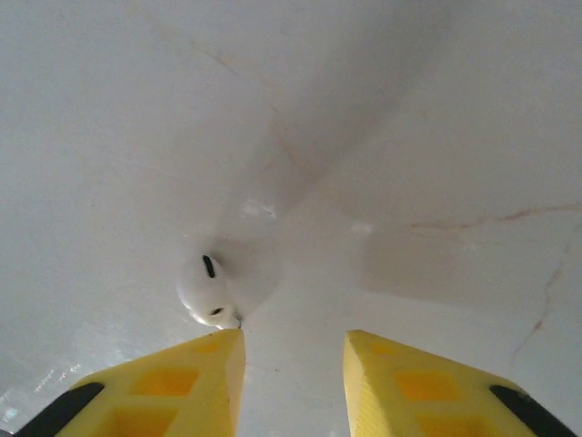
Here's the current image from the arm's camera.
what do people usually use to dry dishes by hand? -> a tea towel
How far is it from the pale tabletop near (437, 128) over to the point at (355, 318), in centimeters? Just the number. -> 6.1
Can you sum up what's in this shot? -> A single white earbud lies on a pale, marble-look surface in front of a gripper's two yellow fingers.
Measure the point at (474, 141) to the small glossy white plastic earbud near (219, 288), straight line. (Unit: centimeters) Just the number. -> 8.7
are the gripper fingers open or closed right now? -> open
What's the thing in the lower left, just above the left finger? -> a white earbud
